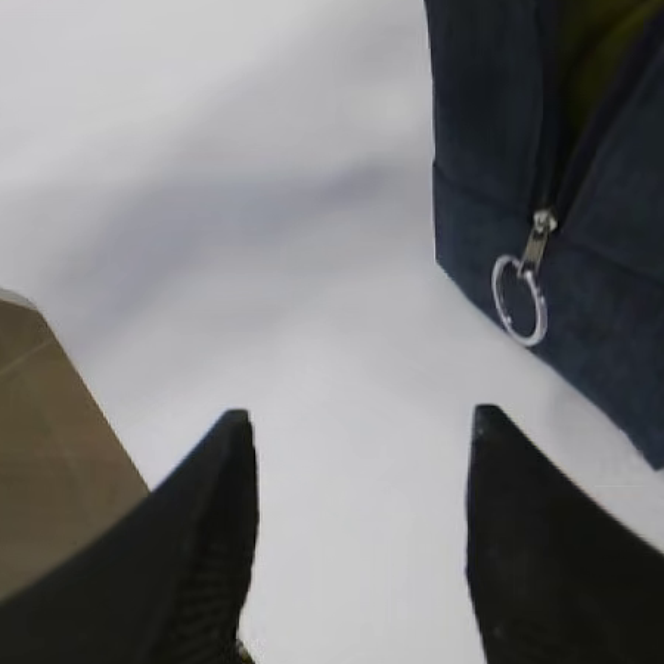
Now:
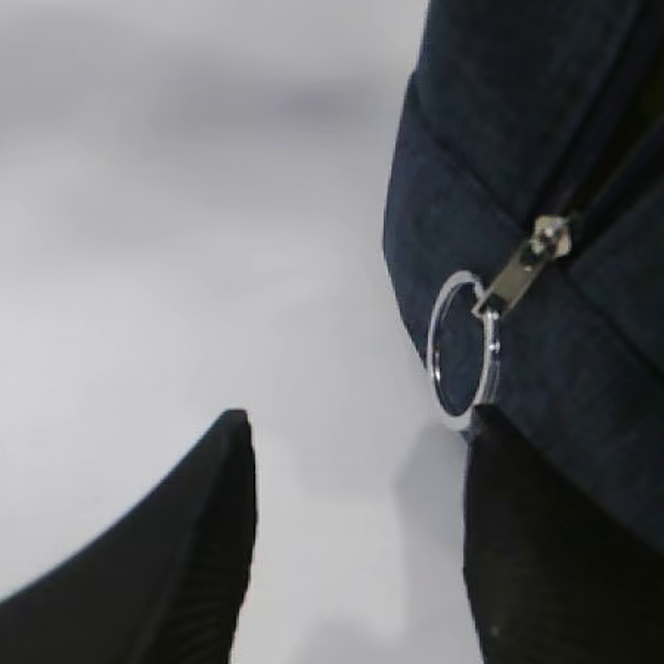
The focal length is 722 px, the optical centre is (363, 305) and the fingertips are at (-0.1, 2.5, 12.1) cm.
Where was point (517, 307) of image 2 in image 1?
[541, 264]
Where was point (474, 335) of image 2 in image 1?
[522, 290]
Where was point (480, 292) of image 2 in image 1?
[517, 263]
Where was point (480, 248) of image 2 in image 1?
[507, 240]
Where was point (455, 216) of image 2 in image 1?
[485, 228]
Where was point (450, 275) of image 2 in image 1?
[495, 261]
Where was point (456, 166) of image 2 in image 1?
[477, 201]
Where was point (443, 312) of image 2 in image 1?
[499, 282]
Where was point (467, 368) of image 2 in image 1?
[525, 309]
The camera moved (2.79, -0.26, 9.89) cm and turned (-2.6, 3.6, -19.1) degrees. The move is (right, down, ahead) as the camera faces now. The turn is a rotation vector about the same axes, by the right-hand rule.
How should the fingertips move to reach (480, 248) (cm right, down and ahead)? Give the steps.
Same point in image 1: (507, 240)
Lens distortion: small
Corrected for the turn = (507, 240) rotated by (2.6, -3.6, 19.1) degrees = (480, 251)
Shift in y = 251 - 248 = 3 px, too small to triangulate
Depth ≈ 14.5 cm
Right of the camera = (x - centre x) × depth / focal length = (480 - 363) × 14.5 / 722 = 2.3 cm
Down from the camera = (y - centre y) × depth / focal length = (248 - 305) × 14.5 / 722 = -1.1 cm
Offset = (right, down, depth) - fingertips = (2.3, -1.1, 14.5) - (-0.1, 2.5, 12.1) = (2.4, -3.6, 2.4) cm
Between the fingers? no
